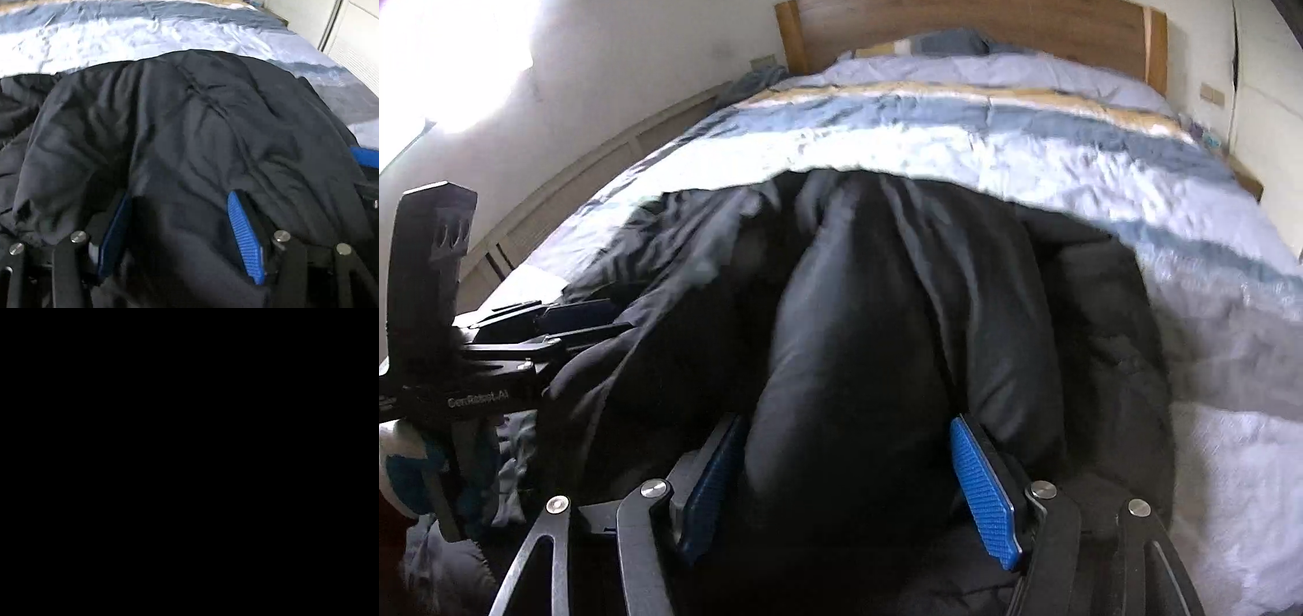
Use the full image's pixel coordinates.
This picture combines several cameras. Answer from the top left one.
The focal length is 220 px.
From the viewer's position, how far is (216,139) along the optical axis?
158 millimetres

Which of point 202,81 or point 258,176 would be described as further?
point 202,81

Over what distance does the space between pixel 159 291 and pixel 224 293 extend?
0.03 meters

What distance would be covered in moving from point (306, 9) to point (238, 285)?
1973 mm

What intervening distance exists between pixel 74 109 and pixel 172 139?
7.9cm

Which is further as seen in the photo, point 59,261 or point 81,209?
point 81,209

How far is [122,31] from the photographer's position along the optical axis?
0.49 m

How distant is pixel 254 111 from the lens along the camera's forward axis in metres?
0.18

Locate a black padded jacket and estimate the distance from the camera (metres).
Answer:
[184, 138], 0.160 metres

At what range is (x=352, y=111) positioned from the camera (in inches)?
16.88

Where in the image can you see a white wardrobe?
[374,1]

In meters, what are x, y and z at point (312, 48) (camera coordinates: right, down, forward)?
(0.514, -0.421, 0.729)

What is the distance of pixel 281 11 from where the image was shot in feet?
5.18

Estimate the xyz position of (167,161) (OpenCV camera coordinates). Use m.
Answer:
(-0.014, 0.005, 0.147)

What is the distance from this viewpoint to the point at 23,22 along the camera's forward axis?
0.50 meters

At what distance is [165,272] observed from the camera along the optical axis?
0.340 feet

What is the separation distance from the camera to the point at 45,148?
0.12m

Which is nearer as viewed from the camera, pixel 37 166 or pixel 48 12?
pixel 37 166

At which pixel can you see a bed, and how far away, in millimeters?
(97, 37), 450 millimeters

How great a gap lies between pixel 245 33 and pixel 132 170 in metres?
0.68
